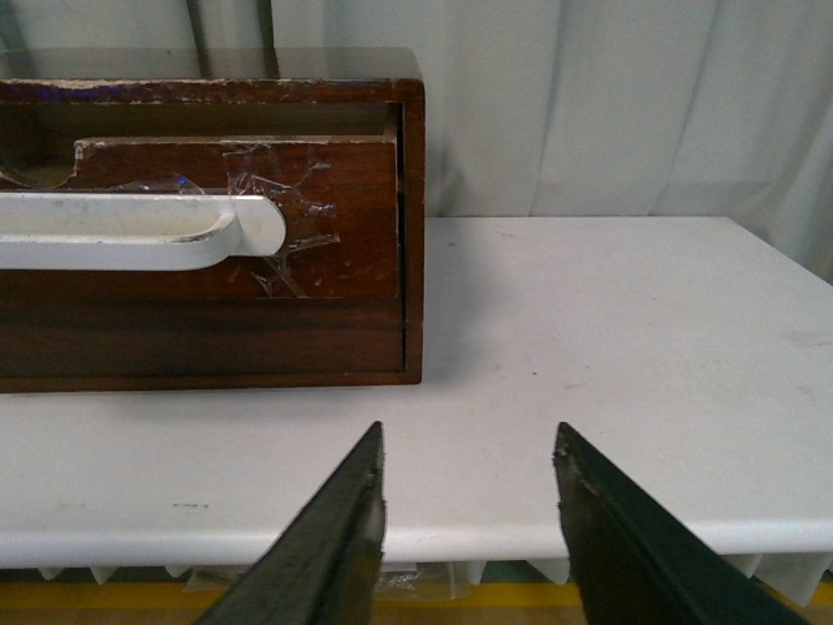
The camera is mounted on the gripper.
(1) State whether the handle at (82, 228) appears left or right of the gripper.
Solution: left
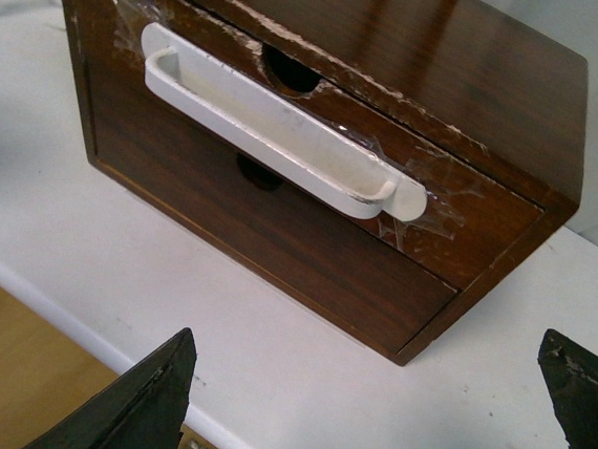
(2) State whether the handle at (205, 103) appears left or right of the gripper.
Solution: left
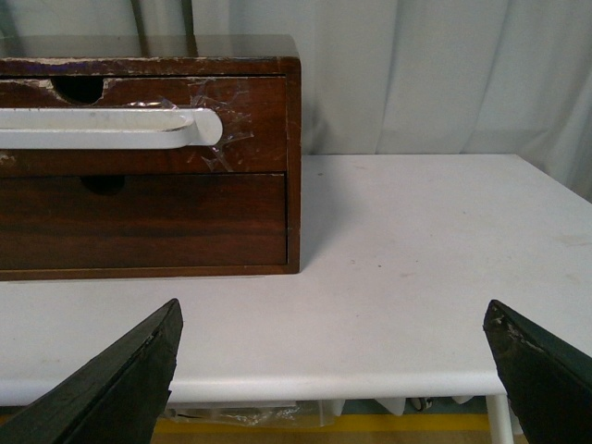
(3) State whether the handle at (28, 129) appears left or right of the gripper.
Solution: left
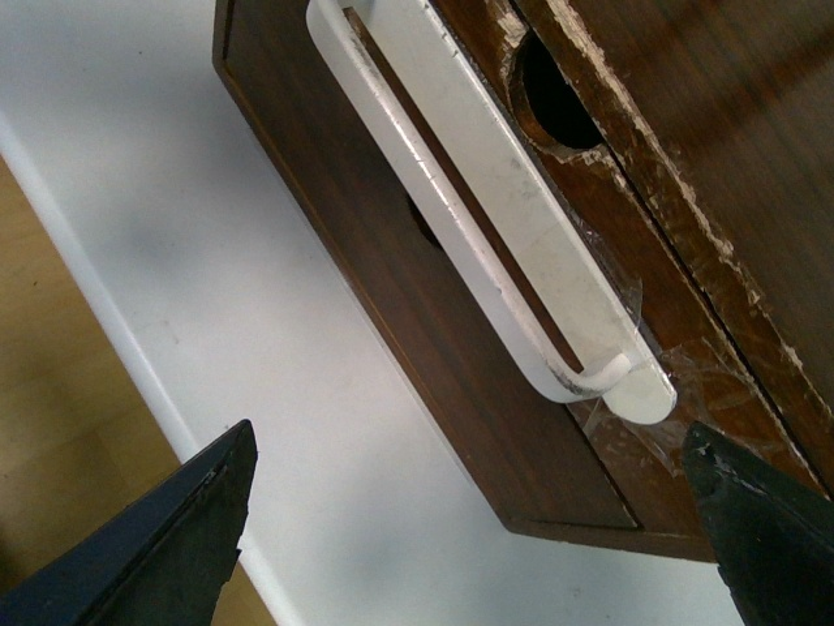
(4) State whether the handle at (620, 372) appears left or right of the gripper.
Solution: right
